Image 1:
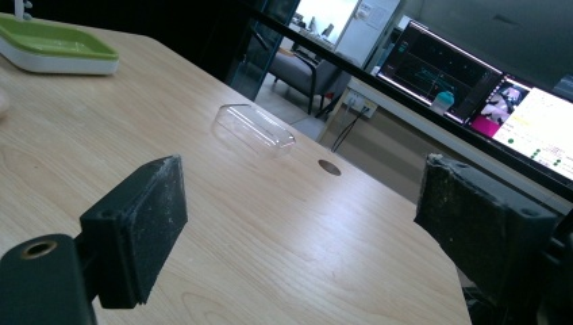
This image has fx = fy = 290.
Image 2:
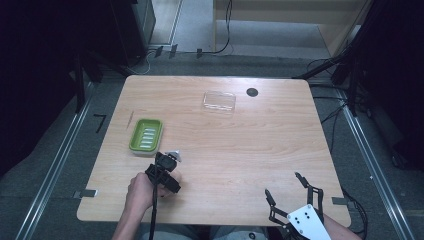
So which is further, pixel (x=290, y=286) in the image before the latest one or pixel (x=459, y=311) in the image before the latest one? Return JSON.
{"answer": "pixel (x=459, y=311) in the image before the latest one"}
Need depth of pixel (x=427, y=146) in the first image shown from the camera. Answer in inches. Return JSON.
{"answer_in": 54.0}
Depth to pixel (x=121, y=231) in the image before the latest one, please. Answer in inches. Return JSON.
{"answer_in": 2.4}
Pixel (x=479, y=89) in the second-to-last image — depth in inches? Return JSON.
{"answer_in": 55.3}
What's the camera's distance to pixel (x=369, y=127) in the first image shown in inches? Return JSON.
{"answer_in": 56.8}
